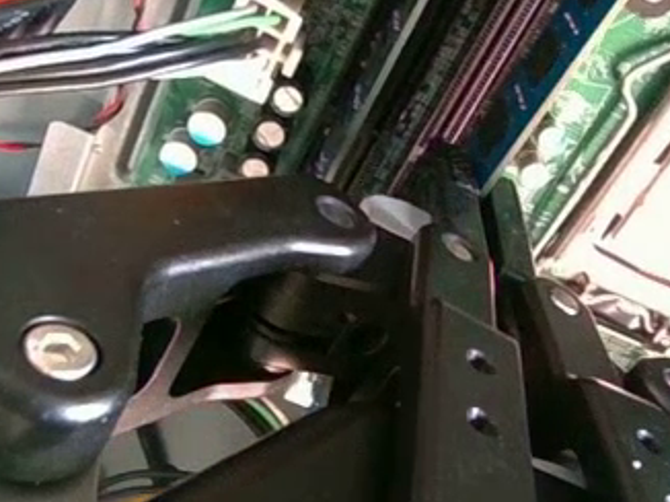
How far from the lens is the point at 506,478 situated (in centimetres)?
8.0

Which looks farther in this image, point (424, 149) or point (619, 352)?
point (619, 352)

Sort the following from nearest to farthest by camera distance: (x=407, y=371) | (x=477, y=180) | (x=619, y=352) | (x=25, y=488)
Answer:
(x=25, y=488)
(x=407, y=371)
(x=477, y=180)
(x=619, y=352)

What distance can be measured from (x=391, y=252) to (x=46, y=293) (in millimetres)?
58

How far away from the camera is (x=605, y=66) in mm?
167

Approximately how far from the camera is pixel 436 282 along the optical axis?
11.3 cm

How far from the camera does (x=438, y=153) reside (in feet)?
0.538

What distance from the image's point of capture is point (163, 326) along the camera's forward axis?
0.098 m

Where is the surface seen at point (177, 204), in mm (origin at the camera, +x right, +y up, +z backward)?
(-19, 6, -103)

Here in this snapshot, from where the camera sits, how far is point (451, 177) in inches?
6.06

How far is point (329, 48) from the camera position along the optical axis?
161 millimetres

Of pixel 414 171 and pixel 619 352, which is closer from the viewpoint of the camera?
pixel 414 171

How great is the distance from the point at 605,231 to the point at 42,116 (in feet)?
0.439

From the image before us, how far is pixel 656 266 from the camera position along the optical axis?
18.6cm

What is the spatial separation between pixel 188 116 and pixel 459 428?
4.47 inches

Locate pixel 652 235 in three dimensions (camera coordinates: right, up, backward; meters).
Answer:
(0.073, 0.004, -0.182)

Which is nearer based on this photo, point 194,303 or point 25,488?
point 25,488

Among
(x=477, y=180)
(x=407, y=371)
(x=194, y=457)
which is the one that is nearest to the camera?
(x=407, y=371)

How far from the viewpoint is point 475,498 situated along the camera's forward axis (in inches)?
2.97

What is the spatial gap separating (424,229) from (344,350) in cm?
2.7

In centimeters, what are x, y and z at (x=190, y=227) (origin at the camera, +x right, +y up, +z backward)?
(-1.7, 0.3, -9.9)

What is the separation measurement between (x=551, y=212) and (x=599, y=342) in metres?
0.069

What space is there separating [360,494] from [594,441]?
31mm
